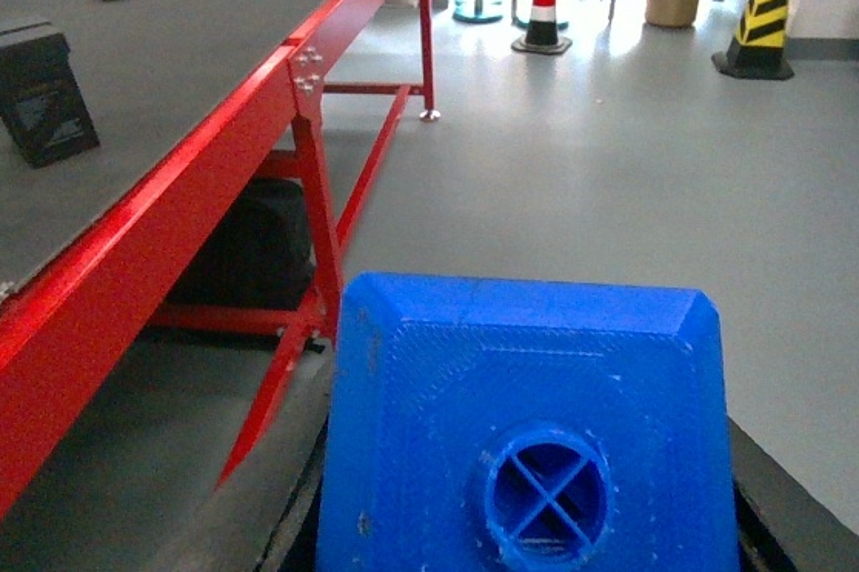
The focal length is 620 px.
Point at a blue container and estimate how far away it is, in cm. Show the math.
Pixel: (528, 426)
Edge pixels: (330, 422), (725, 422)
Size in the image = 725 - 330 = 395 px
True size ≈ 4.3 cm
Distance = focal length × true size / size in the image = 620 × 4.3 / 395 = 6.7 cm
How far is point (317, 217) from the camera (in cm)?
120.6
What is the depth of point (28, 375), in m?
0.460
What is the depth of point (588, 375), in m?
0.065
